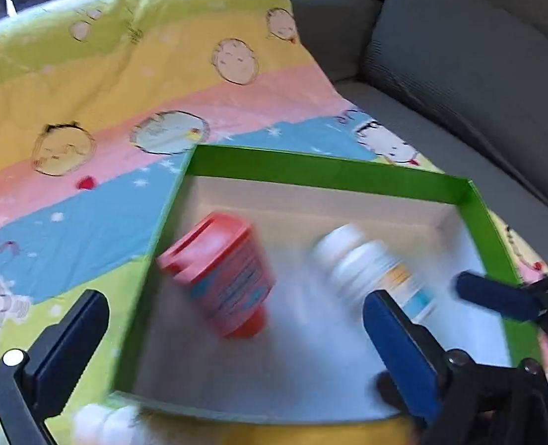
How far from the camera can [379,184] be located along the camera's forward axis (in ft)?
0.888

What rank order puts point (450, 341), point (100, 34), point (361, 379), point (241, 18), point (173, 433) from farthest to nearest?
point (241, 18), point (100, 34), point (450, 341), point (361, 379), point (173, 433)

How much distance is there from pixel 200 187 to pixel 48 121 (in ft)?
0.897

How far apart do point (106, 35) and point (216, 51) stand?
176mm

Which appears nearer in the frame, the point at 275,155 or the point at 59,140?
the point at 275,155

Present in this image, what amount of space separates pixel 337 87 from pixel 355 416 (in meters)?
0.649

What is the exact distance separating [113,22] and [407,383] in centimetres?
51.7

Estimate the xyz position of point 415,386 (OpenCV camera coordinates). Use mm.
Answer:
(43, 49, 74)

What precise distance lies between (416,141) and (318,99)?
0.639 ft

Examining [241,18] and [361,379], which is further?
[241,18]

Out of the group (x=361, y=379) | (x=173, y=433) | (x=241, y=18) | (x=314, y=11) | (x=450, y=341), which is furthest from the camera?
(x=314, y=11)

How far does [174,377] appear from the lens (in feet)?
0.597

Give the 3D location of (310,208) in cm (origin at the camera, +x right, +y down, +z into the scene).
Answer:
(3.5, -1.3, 29.0)

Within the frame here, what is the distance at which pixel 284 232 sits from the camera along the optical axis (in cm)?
28.1

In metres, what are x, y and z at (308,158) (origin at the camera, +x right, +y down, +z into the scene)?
(0.030, -0.053, 0.254)

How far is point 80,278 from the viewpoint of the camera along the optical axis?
221 mm

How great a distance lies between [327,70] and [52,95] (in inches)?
22.36

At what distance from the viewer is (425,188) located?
0.273 metres

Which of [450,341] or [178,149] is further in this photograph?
[178,149]

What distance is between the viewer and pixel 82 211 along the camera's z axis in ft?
0.886

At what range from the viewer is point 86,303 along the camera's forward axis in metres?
0.088

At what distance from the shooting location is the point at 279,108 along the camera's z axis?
449 millimetres

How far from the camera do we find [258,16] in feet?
1.478
